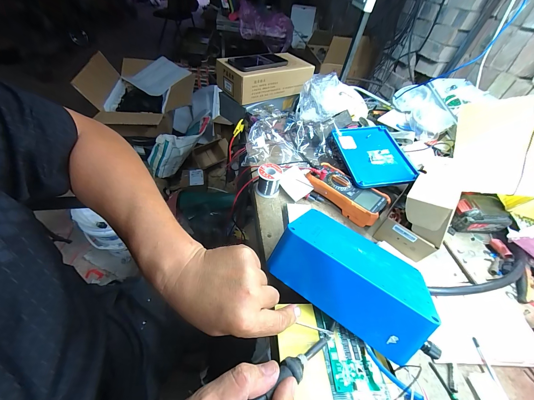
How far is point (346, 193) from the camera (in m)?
0.490
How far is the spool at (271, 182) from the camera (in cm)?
50.9
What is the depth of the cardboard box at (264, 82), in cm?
68.0
